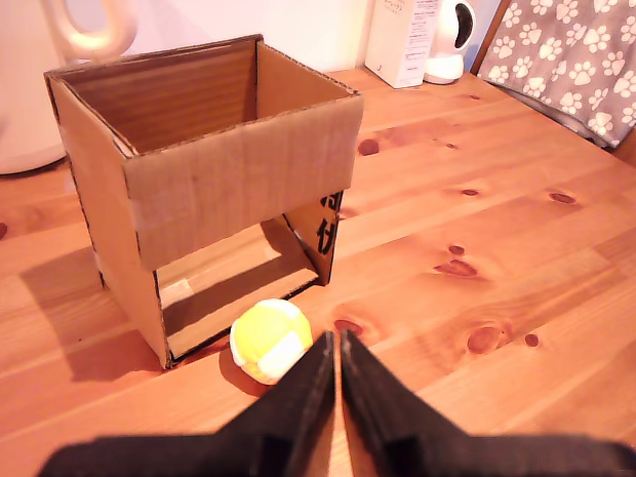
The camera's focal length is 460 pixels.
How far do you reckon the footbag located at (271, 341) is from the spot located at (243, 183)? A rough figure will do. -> Roughly 11 cm.
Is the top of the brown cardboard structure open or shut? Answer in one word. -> Open
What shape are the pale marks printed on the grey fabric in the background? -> They are shaped like paw prints.
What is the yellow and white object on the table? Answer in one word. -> Ball
